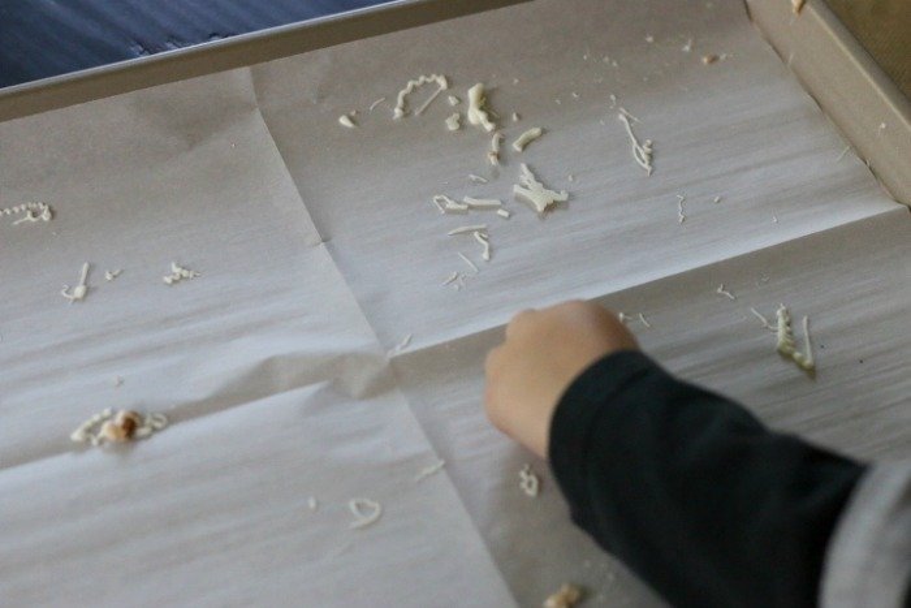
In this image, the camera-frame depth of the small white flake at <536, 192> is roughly 27 inches.
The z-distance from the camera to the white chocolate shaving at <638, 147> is 28 inches.
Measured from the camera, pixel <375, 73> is 29 inches away.
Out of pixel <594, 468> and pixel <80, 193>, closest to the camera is pixel <594, 468>.
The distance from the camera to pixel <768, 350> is 25 inches.
